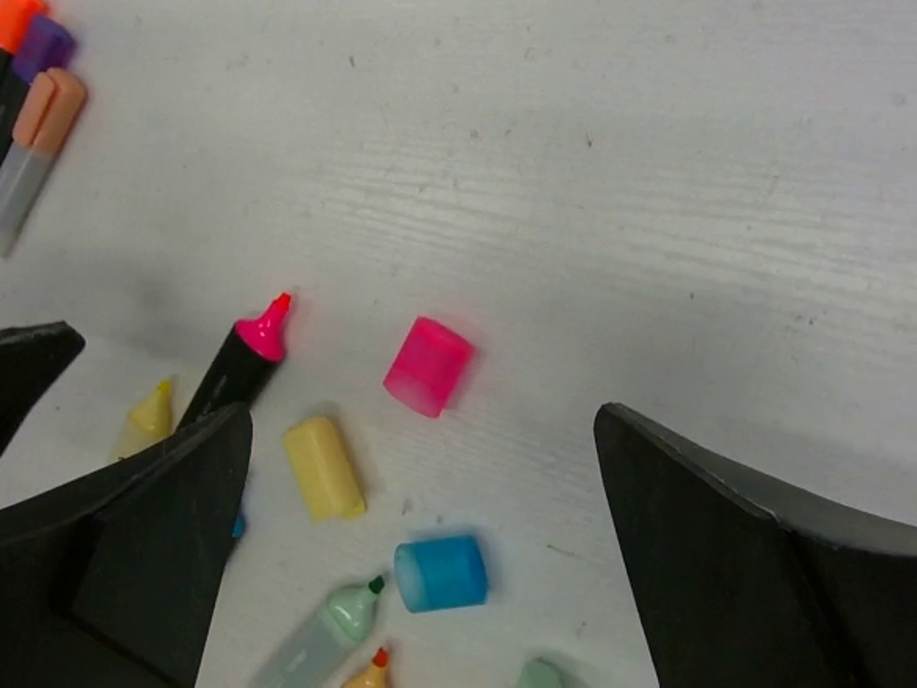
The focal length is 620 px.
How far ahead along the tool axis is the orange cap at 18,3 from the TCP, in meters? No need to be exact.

0.26 meters.

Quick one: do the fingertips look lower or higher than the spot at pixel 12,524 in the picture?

Higher.

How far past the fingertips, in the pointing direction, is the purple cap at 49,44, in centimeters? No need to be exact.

23 centimeters.

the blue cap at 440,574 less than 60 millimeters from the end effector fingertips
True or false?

False.

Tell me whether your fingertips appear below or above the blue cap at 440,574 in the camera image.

Above.

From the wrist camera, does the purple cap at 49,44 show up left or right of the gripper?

Left.

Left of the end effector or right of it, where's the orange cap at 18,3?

Left.

